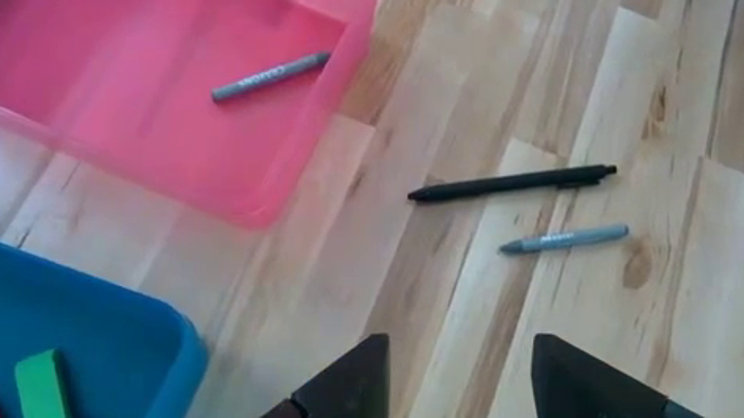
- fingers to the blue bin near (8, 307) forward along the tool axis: 0.170 m
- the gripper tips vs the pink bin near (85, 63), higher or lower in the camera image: lower
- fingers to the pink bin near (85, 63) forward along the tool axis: 0.267 m
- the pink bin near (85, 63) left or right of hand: left
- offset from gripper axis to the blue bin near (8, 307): 0.251 m left; 0.064 m down
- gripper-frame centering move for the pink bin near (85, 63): 0.237 m left; 0.071 m up
